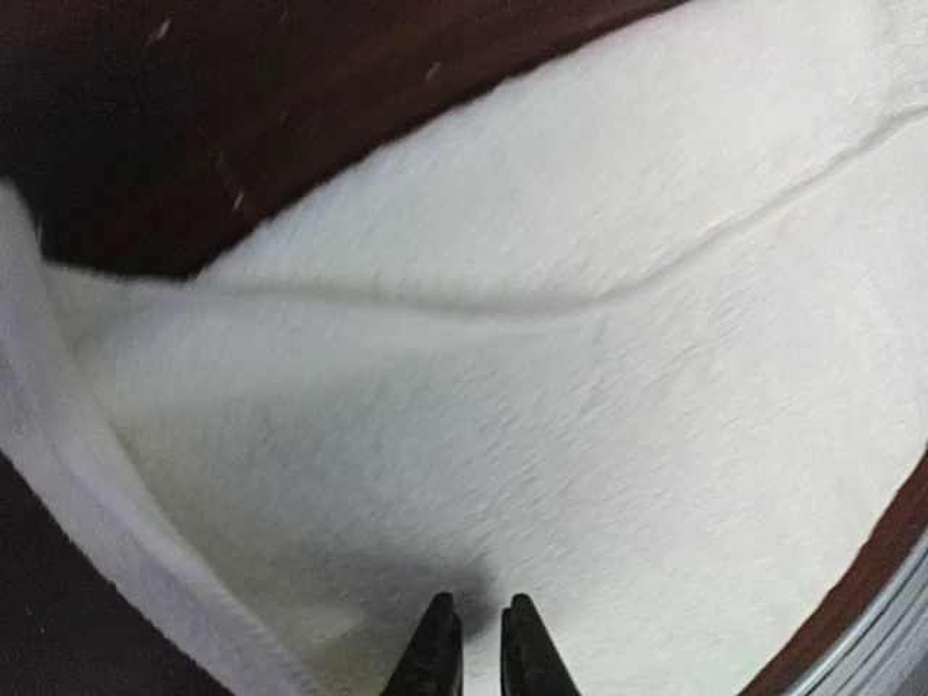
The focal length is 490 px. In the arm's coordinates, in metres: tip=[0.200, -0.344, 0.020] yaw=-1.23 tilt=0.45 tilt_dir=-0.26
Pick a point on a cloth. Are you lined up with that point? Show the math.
Cloth: at (585, 354)
Where the gripper would land: (471, 595)
Error right in the image ≈ 0.025 m
Error up in the image ≈ 0.054 m
Image right, in the arm's axes = (cos(yaw), sin(yaw)) = (cos(-1.23), sin(-1.23)) = (0.334, -0.942)
Image up, in the arm's axes = (-sin(yaw), cos(yaw)) = (0.942, 0.334)
Move = error right · image right + error up · image up = 0.025 · (0.334, -0.942) + 0.054 · (0.942, 0.334) = (0.059, -0.006) m
Target = tip + move = (0.200, -0.344) + (0.059, -0.006) = (0.259, -0.350) m
Distance to move = √(0.059² + (-0.006)²) = 0.059 m
Lined up (within 0.02 m)? 0.059 ≥ 0.02, so no
